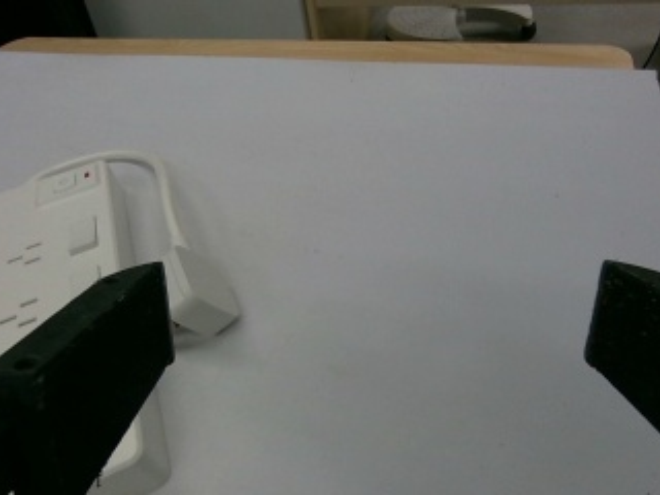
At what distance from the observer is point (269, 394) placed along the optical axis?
0.618ft

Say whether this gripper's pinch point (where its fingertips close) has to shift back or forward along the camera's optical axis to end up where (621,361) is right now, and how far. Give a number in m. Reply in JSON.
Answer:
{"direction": "back", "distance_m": 0.029}

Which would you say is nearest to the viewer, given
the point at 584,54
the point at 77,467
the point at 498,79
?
the point at 77,467

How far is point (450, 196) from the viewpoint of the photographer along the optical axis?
26.1cm

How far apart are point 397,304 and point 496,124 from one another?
0.17 meters

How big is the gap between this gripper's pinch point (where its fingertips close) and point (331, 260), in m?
0.13

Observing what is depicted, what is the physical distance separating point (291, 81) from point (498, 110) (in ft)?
0.59

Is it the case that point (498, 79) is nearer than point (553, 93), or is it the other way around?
point (553, 93)

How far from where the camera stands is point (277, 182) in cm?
29.5

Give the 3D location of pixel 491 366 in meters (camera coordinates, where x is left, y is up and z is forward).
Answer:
(-0.067, -0.049, 0.184)

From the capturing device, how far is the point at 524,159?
27.7 cm

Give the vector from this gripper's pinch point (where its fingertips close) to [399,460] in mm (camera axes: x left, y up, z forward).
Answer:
(-15, -72, 51)

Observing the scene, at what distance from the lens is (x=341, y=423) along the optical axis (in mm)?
176

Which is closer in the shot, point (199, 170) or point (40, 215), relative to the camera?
point (40, 215)

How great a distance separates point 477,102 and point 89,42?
53.6 cm

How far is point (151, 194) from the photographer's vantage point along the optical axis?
30.3 cm

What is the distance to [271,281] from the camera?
0.767 ft

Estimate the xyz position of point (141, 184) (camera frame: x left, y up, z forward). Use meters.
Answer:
(0.131, 0.044, 0.313)

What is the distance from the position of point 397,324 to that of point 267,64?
31.9 cm

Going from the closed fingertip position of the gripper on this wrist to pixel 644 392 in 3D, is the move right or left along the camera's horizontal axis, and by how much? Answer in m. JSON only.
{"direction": "right", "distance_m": 0.045}

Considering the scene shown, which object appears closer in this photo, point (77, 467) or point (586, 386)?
point (77, 467)

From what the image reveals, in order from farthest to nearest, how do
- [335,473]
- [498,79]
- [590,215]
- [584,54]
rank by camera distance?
[584,54] > [498,79] > [590,215] > [335,473]

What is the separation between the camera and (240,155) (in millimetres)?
323

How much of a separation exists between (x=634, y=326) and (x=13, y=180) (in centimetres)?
39.8

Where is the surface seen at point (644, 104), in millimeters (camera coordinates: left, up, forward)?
(-218, 99, 304)

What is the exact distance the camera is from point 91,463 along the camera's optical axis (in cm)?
6.9

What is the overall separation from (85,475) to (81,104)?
1.442 ft
